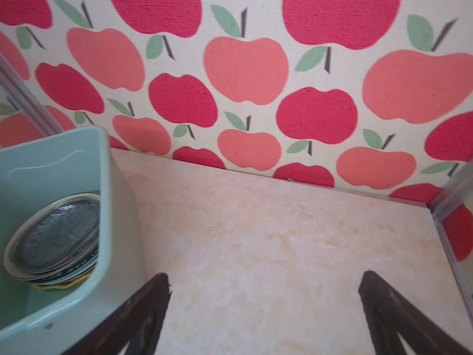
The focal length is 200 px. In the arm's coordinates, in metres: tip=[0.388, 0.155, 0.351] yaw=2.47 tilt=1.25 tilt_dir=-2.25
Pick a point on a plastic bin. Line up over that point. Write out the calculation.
Plastic bin: at (29, 321)
Where the gripper would land: (262, 354)
Gap right in the picture ≈ -0.243 m
Gap up in the picture ≈ 0.015 m
Picture right, in the arm's axes = (cos(yaw), sin(yaw)) = (cos(2.47), sin(2.47)) = (-0.783, 0.622)
Picture up, in the arm's axes = (-sin(yaw), cos(yaw)) = (-0.622, -0.783)
Move = gap right · picture right + gap up · picture up = -0.243 · (-0.783, 0.622) + 0.015 · (-0.622, -0.783) = (0.181, -0.163) m
Target = tip + move = (0.388, 0.155) + (0.181, -0.163) = (0.569, -0.008) m
Distance to move = √(0.181² + (-0.163)²) = 0.244 m
Lined up before moving (within 0.02 m)? 0.244 ≥ 0.02, so no
